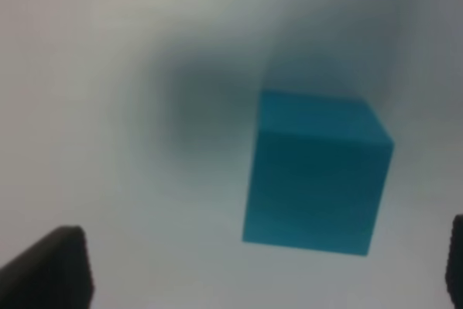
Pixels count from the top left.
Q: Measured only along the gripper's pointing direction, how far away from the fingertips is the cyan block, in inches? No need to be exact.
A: 1 in
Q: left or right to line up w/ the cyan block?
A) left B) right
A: B
